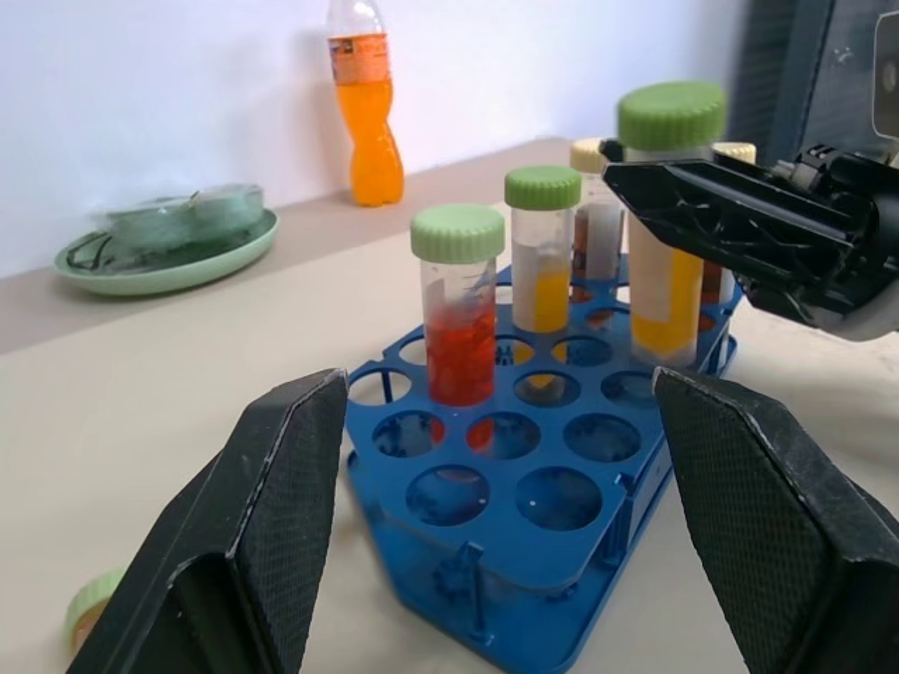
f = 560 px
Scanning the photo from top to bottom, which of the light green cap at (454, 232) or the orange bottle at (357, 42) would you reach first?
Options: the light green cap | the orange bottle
the orange bottle
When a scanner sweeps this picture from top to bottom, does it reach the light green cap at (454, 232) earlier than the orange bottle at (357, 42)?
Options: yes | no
no
